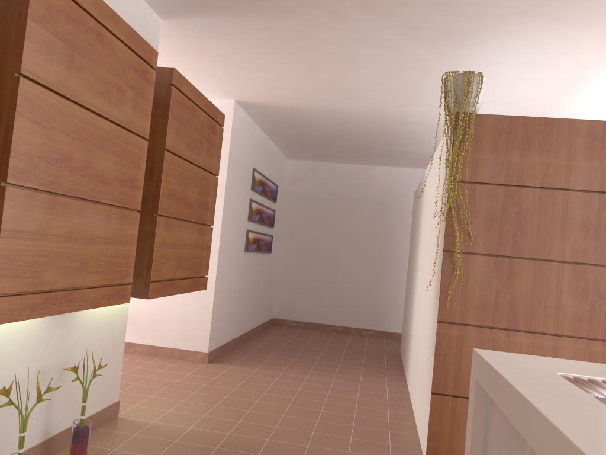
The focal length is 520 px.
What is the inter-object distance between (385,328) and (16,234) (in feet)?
21.3

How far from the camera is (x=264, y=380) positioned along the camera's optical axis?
14.7 ft

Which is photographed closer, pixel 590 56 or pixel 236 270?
pixel 590 56

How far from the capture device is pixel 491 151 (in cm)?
298

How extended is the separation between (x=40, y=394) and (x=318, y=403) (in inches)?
87.9

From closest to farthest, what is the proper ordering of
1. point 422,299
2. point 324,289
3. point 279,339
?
point 422,299, point 279,339, point 324,289

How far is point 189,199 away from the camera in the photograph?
3090 millimetres

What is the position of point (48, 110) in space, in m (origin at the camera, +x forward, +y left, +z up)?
(1.76, 0.85, 0.39)

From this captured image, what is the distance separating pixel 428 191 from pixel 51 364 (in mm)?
3098

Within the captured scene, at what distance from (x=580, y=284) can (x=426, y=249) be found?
1379mm

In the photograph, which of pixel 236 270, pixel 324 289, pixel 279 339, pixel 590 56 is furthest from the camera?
pixel 324 289

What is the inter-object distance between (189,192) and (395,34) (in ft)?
5.18

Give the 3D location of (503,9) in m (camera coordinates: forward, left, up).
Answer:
(2.79, -1.06, 1.16)

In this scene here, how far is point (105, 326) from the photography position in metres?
2.99

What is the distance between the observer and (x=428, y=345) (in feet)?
10.9

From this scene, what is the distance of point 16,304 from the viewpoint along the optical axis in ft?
5.53

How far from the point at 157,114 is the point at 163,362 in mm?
2766

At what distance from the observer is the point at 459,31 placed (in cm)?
310

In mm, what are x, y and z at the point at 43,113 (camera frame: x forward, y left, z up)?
(1731, 856, 376)

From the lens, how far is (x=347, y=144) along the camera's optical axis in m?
6.48

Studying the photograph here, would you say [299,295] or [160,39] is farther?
[299,295]

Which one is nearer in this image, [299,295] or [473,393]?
[473,393]

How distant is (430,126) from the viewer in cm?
527
